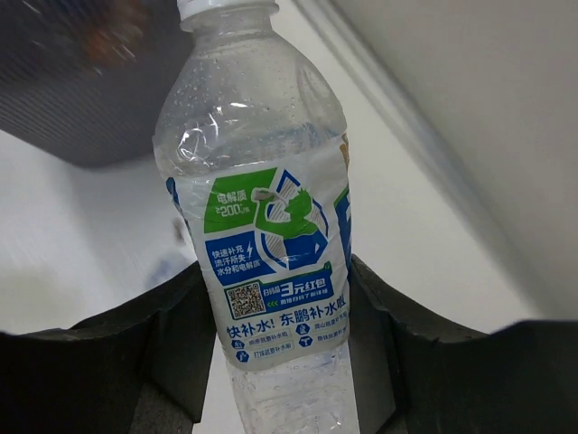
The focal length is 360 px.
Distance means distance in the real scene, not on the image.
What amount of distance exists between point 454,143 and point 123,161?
1.411ft

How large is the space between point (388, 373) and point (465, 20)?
39.4cm

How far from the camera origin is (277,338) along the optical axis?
0.111 metres

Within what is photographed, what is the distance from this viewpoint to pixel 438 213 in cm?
45.9

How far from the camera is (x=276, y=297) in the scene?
10.7cm

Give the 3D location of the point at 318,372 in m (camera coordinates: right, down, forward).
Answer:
(0.007, 0.055, 0.122)

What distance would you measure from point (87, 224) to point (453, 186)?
18.28 inches

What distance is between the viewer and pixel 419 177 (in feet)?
1.532

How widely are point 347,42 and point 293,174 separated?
469 millimetres

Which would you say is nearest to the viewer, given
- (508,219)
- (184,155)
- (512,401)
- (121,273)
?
(512,401)

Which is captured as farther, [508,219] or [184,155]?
[508,219]

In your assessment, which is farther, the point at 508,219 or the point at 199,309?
the point at 508,219

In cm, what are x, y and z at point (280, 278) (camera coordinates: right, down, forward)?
(-0.5, 1.9, 10.5)

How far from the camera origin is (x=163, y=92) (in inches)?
13.19

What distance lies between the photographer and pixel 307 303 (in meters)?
0.109

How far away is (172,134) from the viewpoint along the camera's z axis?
0.098 meters

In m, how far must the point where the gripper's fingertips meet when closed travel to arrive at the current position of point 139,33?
0.213

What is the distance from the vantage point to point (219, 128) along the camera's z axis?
95 millimetres

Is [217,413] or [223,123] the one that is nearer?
[223,123]

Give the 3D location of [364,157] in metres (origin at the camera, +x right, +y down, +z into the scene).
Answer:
(0.088, -0.074, 0.466)

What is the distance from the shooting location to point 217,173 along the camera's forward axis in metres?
0.094

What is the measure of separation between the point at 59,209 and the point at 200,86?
1.360 feet

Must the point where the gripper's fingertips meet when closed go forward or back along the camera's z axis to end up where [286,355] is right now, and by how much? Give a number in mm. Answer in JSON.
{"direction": "back", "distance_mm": 35}

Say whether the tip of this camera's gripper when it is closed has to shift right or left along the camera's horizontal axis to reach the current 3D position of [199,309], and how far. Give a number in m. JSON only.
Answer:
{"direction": "left", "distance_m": 0.025}

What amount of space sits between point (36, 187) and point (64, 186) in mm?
33

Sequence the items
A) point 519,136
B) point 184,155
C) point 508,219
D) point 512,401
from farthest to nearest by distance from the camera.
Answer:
point 508,219
point 519,136
point 184,155
point 512,401

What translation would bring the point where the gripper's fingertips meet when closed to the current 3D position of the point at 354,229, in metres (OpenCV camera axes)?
(0.078, -0.001, 0.296)
